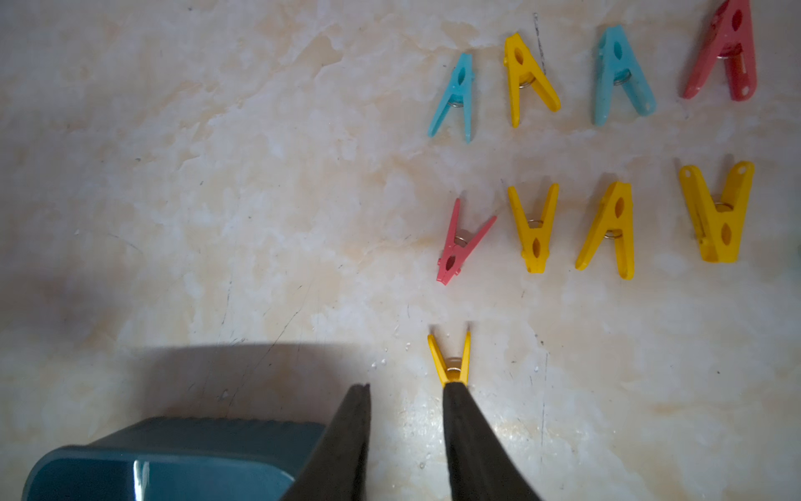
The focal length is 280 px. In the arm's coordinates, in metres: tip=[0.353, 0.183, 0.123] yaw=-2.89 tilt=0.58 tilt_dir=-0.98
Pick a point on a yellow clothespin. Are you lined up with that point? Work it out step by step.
Yellow clothespin: at (719, 218)
Where the gripper would land: (435, 335)
Gap right in the image: about 0.166 m
Gap up in the image: about 0.074 m
Image right, in the arm's axes = (cos(yaw), sin(yaw)) = (cos(-2.89), sin(-2.89)) = (-0.969, -0.249)
Image up, in the arm's axes = (-sin(yaw), cos(yaw)) = (0.249, -0.969)
Move = gap right * image right + gap up * image up = 0.166 * (-0.969, -0.249) + 0.074 * (0.249, -0.969) = (-0.142, -0.113) m
Target = tip + move = (0.353, 0.183) + (-0.142, -0.113) = (0.211, 0.070) m
Length of the move = sqrt((-0.142)^2 + (-0.113)^2) = 0.181 m
Lined up (within 0.02 m)? 0.181 >= 0.02, so no
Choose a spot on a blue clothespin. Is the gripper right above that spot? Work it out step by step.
Blue clothespin: at (618, 67)
Where the gripper would land: (435, 335)
Gap right in the image: about 0.117 m
Gap up in the image: about 0.164 m
Image right, in the arm's axes = (cos(yaw), sin(yaw)) = (cos(-2.89), sin(-2.89)) = (-0.969, -0.249)
Image up, in the arm's axes = (-sin(yaw), cos(yaw)) = (0.249, -0.969)
Move = gap right * image right + gap up * image up = 0.117 * (-0.969, -0.249) + 0.164 * (0.249, -0.969) = (-0.073, -0.188) m
Target = tip + move = (0.353, 0.183) + (-0.073, -0.188) = (0.280, -0.005) m
Length of the move = sqrt((-0.073)^2 + (-0.188)^2) = 0.202 m
Lined up (within 0.02 m)? 0.202 >= 0.02, so no
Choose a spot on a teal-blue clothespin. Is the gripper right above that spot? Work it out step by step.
Teal-blue clothespin: at (457, 96)
Where the gripper would land: (435, 335)
Gap right in the image: about 0.017 m
Gap up in the image: about 0.159 m
Image right, in the arm's axes = (cos(yaw), sin(yaw)) = (cos(-2.89), sin(-2.89)) = (-0.969, -0.249)
Image up, in the arm's axes = (-sin(yaw), cos(yaw)) = (0.249, -0.969)
Move = gap right * image right + gap up * image up = 0.017 * (-0.969, -0.249) + 0.159 * (0.249, -0.969) = (0.023, -0.158) m
Target = tip + move = (0.353, 0.183) + (0.023, -0.158) = (0.376, 0.025) m
Length of the move = sqrt(0.023^2 + (-0.158)^2) = 0.160 m
Lined up (within 0.02 m)? 0.160 >= 0.02, so no
